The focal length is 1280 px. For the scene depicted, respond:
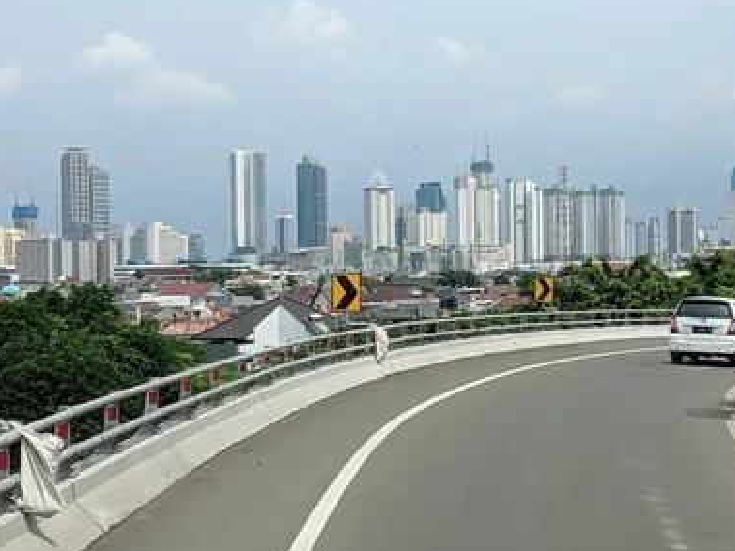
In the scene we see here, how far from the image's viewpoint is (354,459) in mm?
14680

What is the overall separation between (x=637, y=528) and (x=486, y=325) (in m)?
31.6

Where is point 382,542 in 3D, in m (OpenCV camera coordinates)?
(0.11, 2.04, 9.80)

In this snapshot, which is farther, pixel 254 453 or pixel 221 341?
pixel 221 341

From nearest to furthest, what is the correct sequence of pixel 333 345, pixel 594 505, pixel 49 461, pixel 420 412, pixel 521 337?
pixel 49 461
pixel 594 505
pixel 420 412
pixel 333 345
pixel 521 337

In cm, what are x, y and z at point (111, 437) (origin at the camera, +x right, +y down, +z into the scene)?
(-228, 145, 1154)

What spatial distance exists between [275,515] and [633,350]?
31525 mm

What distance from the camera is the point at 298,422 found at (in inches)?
755

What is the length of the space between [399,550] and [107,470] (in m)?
2.95

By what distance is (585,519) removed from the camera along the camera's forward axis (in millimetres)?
10883

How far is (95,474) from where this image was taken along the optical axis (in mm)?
10700

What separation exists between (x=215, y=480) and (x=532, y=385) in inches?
556

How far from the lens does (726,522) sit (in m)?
10.8

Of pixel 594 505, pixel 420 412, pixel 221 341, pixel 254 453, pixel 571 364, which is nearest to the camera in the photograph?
pixel 594 505

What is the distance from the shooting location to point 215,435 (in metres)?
15.7

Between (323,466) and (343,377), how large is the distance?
11.5 m

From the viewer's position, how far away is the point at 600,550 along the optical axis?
9.54 metres

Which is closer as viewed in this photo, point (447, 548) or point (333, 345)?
point (447, 548)

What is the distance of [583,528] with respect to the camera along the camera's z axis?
34.2 feet

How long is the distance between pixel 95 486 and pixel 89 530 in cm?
81

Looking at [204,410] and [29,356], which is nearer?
[204,410]

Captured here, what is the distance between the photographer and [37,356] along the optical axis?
38184 millimetres

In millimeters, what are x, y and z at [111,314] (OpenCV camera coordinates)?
(-11293, 1709, 57068)
